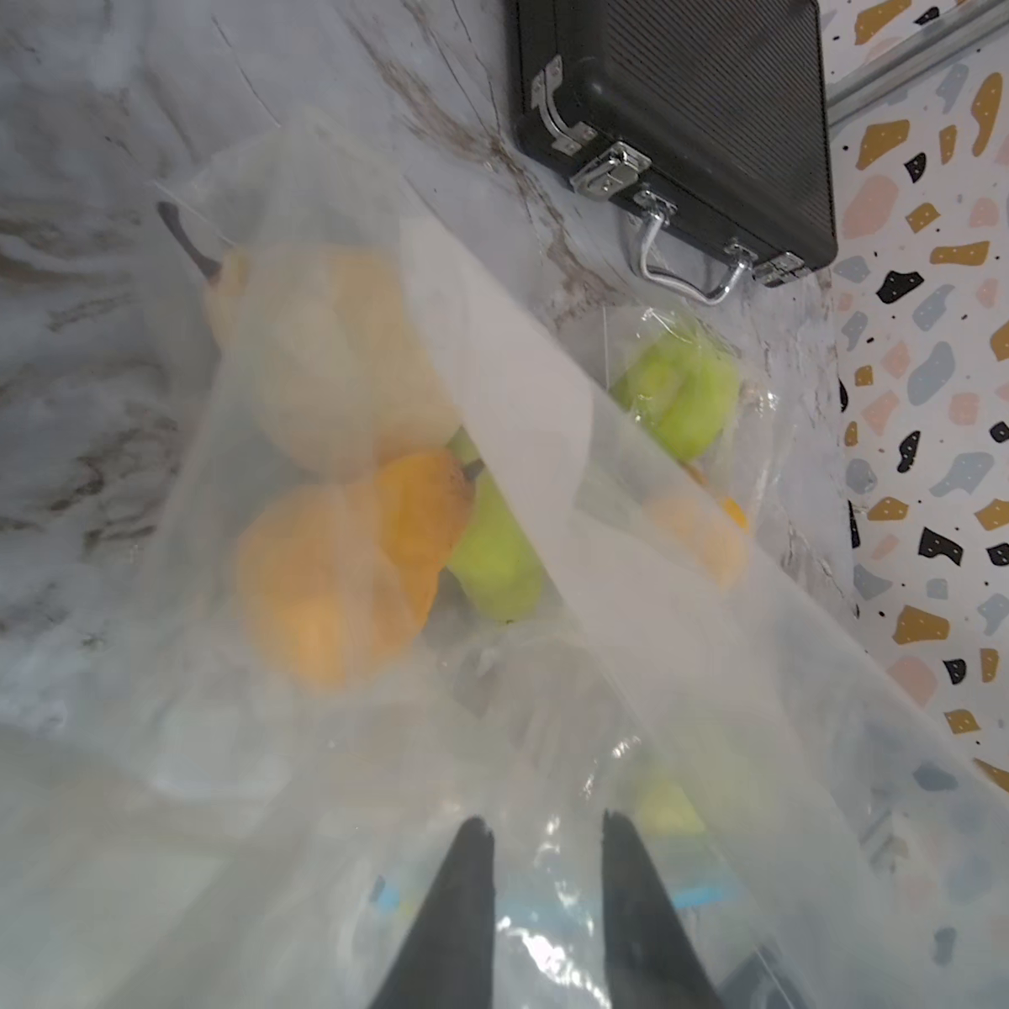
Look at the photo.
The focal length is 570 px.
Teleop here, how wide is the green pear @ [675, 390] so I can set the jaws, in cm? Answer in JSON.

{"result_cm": 5.9}

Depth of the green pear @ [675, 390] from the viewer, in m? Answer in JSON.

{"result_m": 0.298}

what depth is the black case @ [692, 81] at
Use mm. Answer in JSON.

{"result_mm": 320}

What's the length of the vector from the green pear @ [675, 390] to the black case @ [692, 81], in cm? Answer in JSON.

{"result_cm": 17.1}

